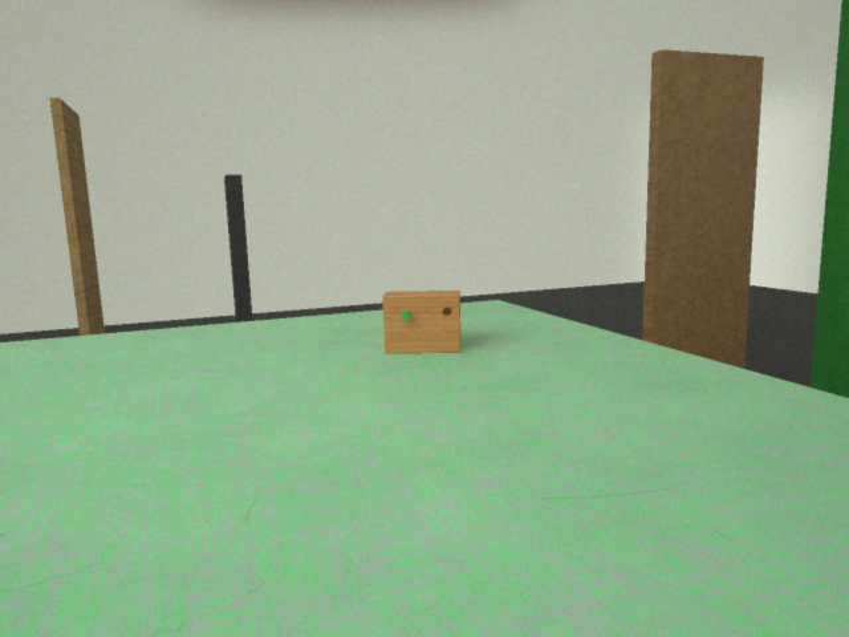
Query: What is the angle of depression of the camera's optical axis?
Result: 10°
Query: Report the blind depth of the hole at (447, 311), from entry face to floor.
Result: 0.006 meters
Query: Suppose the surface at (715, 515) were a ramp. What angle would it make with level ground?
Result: 0°
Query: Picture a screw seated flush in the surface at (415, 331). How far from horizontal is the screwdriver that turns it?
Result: 0°
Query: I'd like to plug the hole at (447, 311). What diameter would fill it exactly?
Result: 0.008 meters
